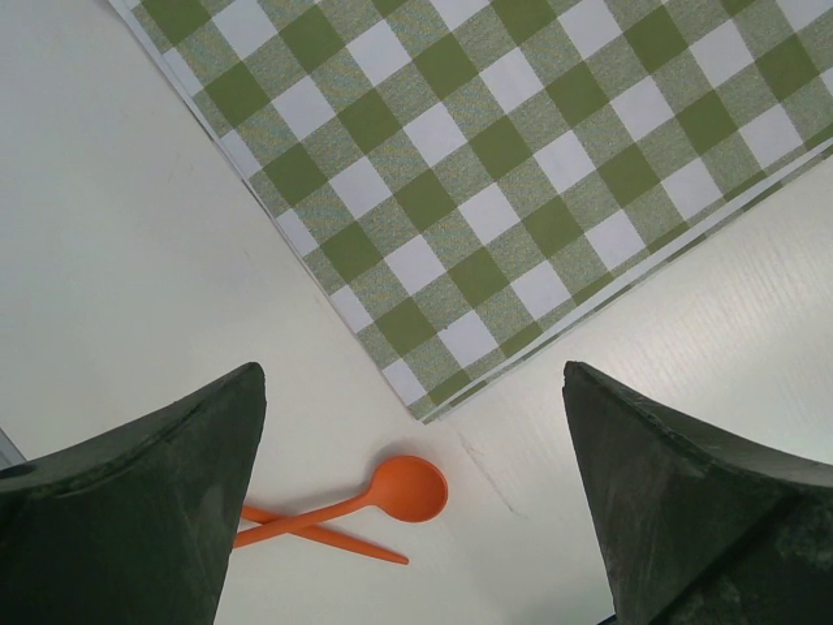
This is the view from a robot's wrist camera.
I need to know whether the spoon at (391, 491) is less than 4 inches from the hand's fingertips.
no
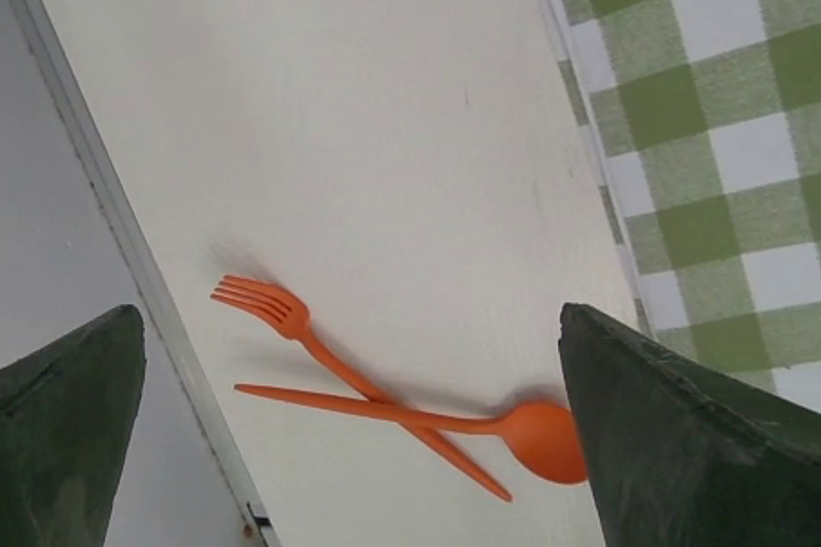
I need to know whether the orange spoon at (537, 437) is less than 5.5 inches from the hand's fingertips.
no
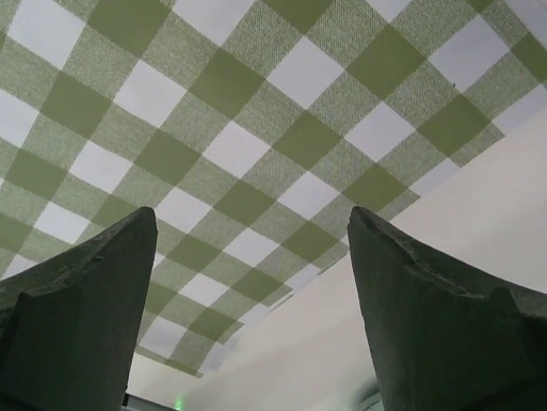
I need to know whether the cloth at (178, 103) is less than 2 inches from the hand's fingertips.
no
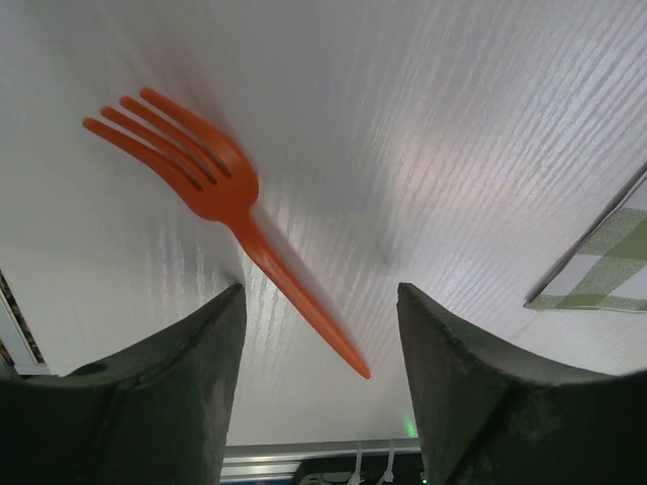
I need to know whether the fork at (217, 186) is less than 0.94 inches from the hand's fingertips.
no
